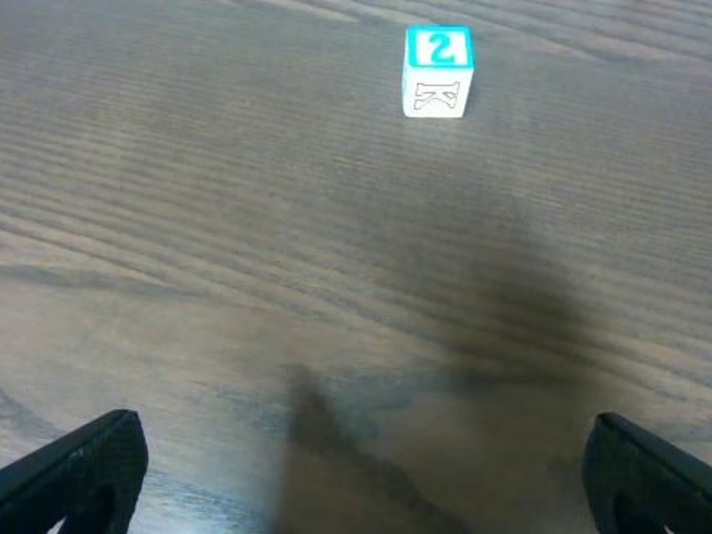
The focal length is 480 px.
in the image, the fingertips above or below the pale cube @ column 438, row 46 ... below
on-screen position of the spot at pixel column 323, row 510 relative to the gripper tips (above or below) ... below
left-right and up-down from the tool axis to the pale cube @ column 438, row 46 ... 3.5 cm right, then 6.6 cm up
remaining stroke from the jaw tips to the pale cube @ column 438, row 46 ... 16.9 cm
